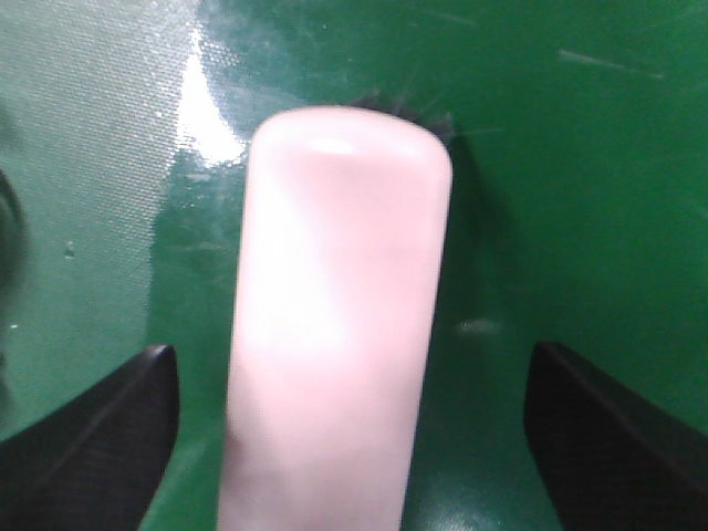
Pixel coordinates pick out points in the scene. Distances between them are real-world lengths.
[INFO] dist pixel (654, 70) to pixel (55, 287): 17.9 cm
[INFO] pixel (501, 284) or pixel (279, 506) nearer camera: pixel (279, 506)
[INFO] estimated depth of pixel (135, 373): 10.2 cm
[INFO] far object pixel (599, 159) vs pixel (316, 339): pixel (599, 159)
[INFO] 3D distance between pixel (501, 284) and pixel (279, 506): 8.7 cm
